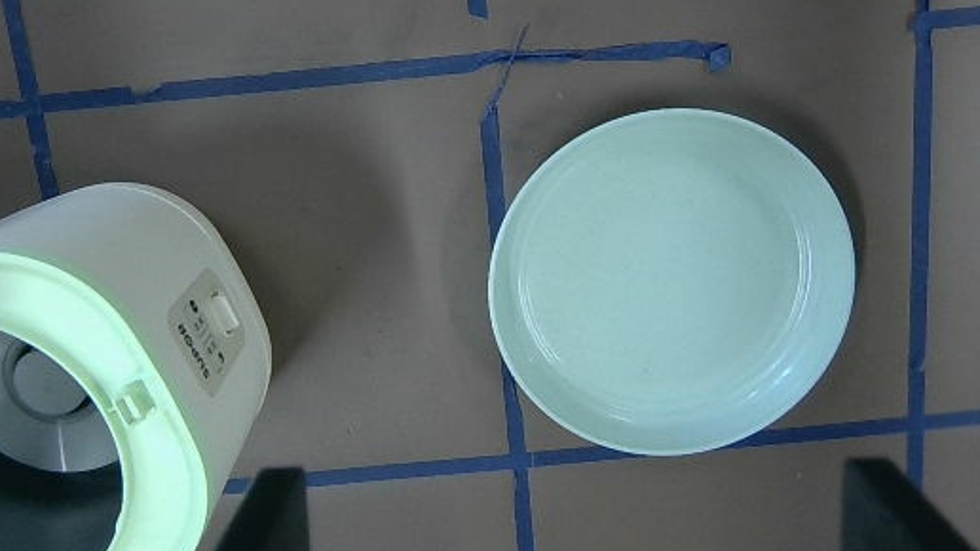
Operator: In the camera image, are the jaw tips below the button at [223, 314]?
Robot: yes
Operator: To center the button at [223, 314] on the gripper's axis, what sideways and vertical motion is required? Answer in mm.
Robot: left by 150, down by 40
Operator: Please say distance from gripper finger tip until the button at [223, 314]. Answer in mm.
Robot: 308
